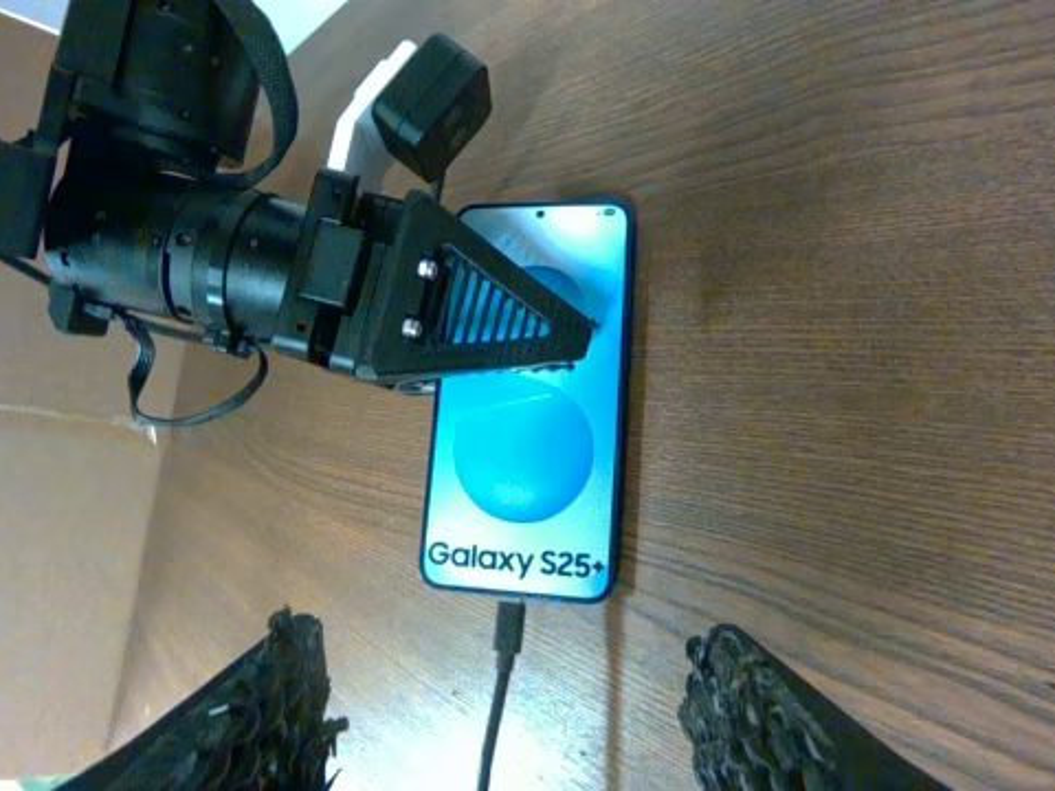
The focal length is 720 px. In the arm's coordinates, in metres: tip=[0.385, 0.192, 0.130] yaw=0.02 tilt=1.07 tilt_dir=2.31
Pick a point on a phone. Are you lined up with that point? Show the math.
Phone: pixel (522, 513)
Going straight down, the gripper lands at: (942, 636)
Offset right in the image ~ -0.132 m
Offset up in the image ~ 0.042 m
Image right, in the arm's axes = (cos(yaw), sin(yaw)) = (cos(0.02), sin(0.02)) = (1.000, 0.020)
Image up, in the arm's axes = (-sin(yaw), cos(yaw)) = (-0.020, 1.000)
Move = offset right * image right + offset up * image up = -0.132 * (1.000, 0.020) + 0.042 * (-0.020, 1.000) = (-0.133, 0.039) m
Target = tip + move = (0.385, 0.192) + (-0.133, 0.039) = (0.252, 0.231) m
Distance to move = sqrt((-0.133)**2 + 0.039**2) = 0.139 m
Lined up (within 0.02 m)? 0.139 >= 0.02, so no
